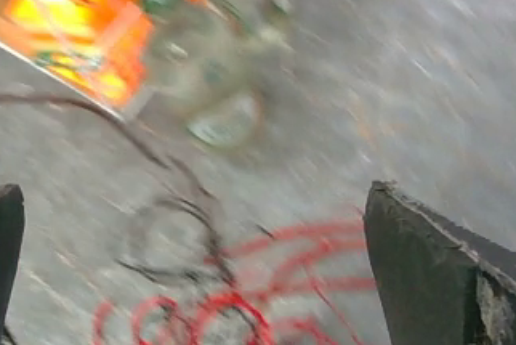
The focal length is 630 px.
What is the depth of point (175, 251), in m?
0.463
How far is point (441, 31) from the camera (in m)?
0.484
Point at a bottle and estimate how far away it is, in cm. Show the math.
Position in the image: (197, 63)
Opposite edges: (157, 92), (238, 31)
Apparent span = √((238 − 157)² + (92 − 31)²) = 101 px
True span ≈ 6.5 cm
Depth = focal length × true span / apparent span = 630 × 6.5 / 101 = 40.5 cm
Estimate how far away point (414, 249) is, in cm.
11.7
